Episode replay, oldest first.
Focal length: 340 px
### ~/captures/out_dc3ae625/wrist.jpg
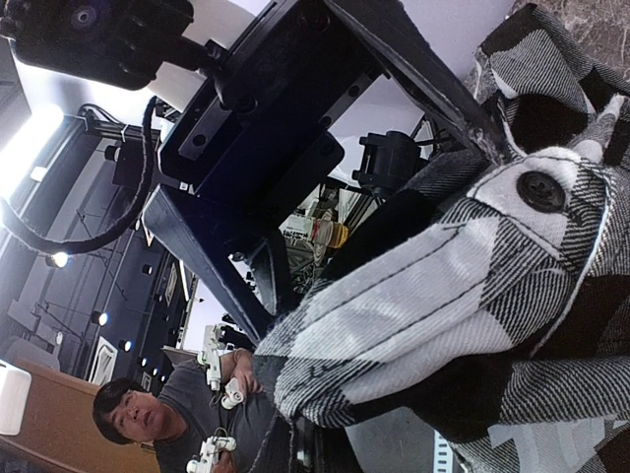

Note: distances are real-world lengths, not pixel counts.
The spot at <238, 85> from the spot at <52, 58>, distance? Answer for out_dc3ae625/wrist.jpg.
6.6 cm.
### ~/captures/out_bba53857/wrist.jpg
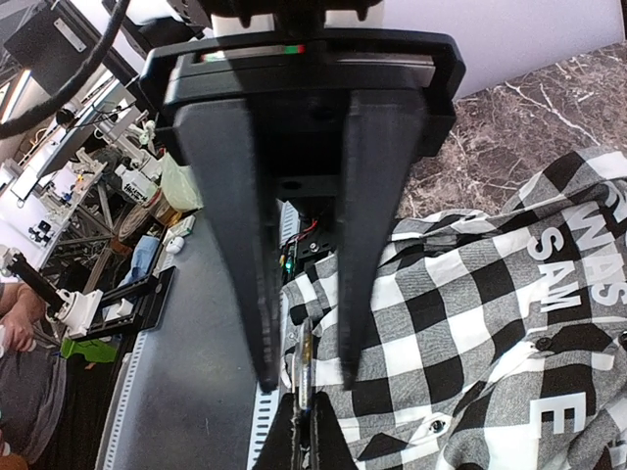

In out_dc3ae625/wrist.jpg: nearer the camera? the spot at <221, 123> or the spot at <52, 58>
The spot at <52, 58>.
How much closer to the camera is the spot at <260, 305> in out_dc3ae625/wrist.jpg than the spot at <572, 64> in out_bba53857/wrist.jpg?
30.9 cm.
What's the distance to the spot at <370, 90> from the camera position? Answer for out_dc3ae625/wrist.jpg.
58.7 cm.
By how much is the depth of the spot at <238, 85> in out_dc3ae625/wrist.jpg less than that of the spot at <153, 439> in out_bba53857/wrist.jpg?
33.3 cm.
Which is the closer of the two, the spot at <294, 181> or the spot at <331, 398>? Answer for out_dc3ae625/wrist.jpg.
The spot at <331, 398>.
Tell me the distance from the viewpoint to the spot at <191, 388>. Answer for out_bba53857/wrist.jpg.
47.5 cm.
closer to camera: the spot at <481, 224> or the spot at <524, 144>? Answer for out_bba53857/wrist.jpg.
The spot at <481, 224>.
